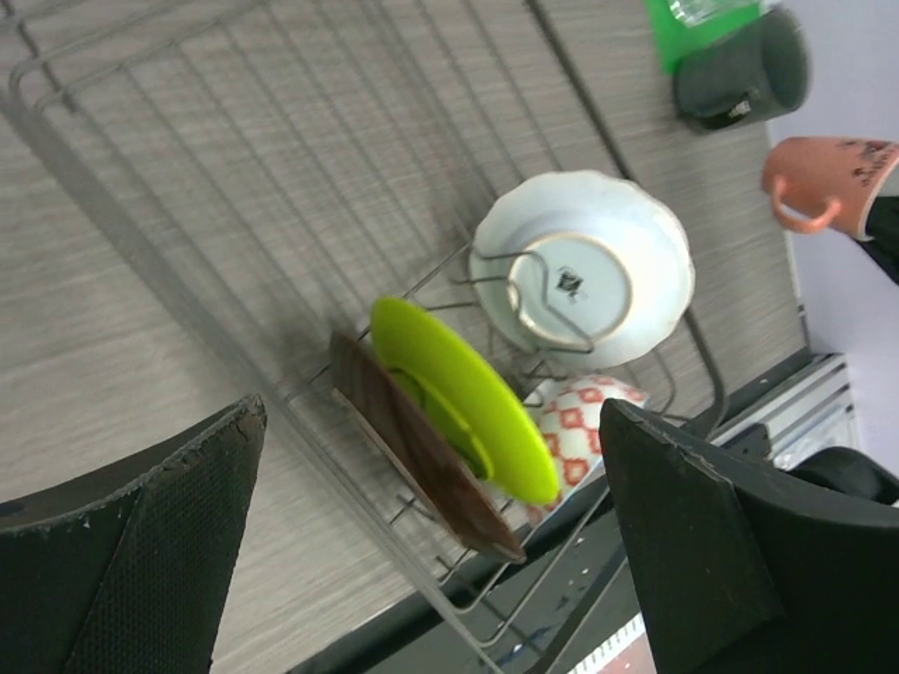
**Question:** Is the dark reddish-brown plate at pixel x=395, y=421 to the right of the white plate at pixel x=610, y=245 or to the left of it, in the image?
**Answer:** Left.

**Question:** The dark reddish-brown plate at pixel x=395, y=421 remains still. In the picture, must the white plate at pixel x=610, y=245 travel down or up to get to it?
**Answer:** Down.

